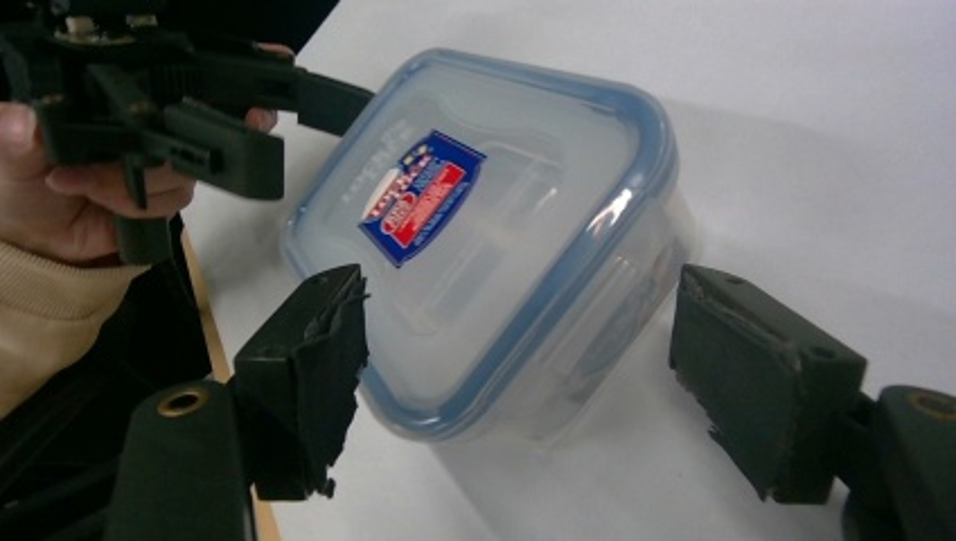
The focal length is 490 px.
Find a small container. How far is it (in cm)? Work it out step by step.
Pixel: (497, 199)
Opposite edges: (368, 399), (606, 81)
Size in pixels = sqrt((606 - 368)^2 + (399 - 81)^2) = 397 px
Physical size ≈ 9.2 cm
Depth = focal length * physical size / size in pixels = 490 * 9.2 / 397 = 11.4 cm
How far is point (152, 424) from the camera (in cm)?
6.1
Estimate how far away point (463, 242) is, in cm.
11.8
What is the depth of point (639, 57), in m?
0.18
